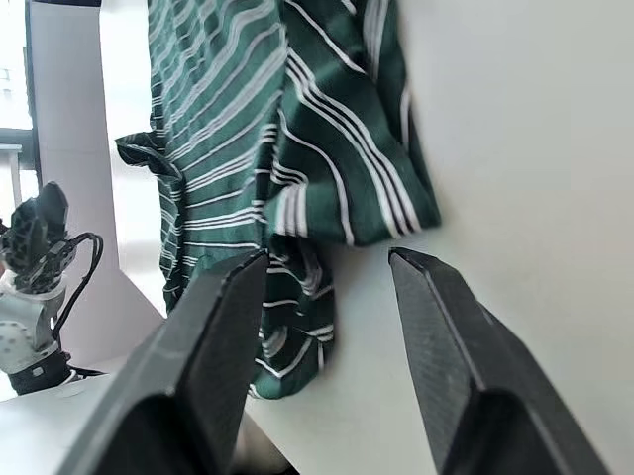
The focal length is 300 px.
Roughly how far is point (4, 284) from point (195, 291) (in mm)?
410

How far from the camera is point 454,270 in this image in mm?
73

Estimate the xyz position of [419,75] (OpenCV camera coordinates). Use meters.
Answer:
(0.034, -0.061, 0.104)

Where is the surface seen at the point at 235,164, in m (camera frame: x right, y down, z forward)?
(-0.058, -0.059, 0.203)

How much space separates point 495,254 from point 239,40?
0.18m

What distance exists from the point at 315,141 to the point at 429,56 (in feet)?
0.16

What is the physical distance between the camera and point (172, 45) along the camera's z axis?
26.8 cm

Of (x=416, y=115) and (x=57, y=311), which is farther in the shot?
(x=57, y=311)

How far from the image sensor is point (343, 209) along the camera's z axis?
0.12 m

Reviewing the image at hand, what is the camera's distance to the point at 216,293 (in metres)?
0.07

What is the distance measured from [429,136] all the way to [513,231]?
0.04 meters

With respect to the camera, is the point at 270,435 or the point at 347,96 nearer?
the point at 347,96

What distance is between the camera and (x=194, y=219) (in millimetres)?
277

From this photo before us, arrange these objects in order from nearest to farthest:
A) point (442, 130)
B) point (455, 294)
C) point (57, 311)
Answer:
point (455, 294) < point (442, 130) < point (57, 311)

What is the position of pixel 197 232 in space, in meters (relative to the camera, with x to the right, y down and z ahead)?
(-0.112, -0.019, 0.272)

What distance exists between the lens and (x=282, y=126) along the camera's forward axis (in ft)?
0.41

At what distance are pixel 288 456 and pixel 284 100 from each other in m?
0.23

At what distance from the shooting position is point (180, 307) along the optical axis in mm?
64

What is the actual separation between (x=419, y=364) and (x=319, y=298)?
0.257 ft

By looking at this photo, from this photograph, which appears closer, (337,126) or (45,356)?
(337,126)

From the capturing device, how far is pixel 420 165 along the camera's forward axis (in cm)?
10.7

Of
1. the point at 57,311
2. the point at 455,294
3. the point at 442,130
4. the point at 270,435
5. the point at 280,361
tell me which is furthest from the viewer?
the point at 57,311

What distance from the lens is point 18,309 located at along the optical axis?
340 mm
